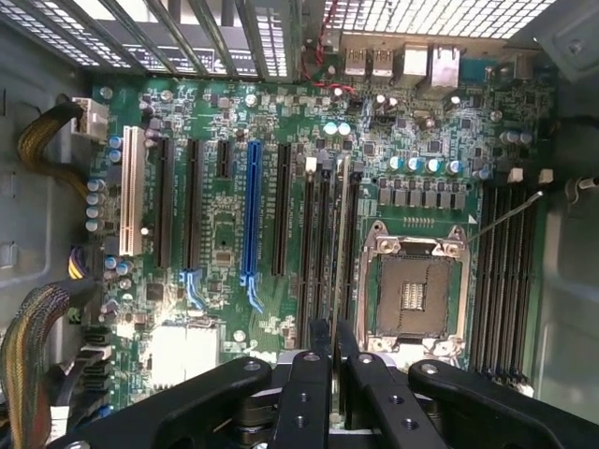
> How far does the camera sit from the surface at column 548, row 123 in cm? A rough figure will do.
25 centimeters
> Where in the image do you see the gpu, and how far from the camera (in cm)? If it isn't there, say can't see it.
can't see it
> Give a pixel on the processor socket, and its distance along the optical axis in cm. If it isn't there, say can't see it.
column 412, row 291, 26 centimeters
